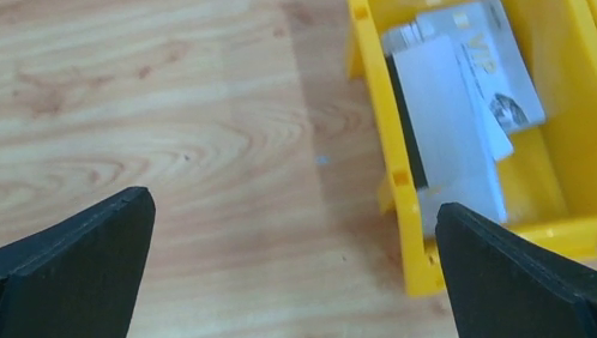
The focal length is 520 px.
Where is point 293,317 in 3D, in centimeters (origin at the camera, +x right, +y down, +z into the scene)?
(-0.3, 8.6, 30.7)

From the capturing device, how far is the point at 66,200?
1.082 ft

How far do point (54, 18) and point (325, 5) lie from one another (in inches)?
7.64

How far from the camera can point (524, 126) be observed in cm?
30.4

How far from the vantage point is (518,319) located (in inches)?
3.88

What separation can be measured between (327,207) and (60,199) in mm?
171

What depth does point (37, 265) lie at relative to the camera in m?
0.092

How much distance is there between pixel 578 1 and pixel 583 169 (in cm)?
8.9

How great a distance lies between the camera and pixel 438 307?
0.304m

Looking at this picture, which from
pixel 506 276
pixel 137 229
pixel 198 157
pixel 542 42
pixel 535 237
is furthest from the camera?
pixel 198 157

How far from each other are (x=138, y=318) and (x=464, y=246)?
0.239 m

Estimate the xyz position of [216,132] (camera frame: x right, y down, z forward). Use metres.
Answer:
(-0.054, -0.024, 0.336)

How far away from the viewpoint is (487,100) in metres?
0.308

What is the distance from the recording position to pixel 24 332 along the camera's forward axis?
88mm

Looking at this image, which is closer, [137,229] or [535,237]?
[137,229]

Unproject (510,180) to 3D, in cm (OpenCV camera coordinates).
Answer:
(12.8, 0.7, 31.7)

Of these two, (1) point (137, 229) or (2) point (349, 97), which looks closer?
(1) point (137, 229)

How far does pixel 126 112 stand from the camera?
0.342m

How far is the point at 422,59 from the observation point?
1.011 ft

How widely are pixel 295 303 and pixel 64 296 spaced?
0.713 ft

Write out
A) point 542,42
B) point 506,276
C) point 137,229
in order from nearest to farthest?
1. point 506,276
2. point 137,229
3. point 542,42

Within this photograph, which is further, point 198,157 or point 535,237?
point 198,157
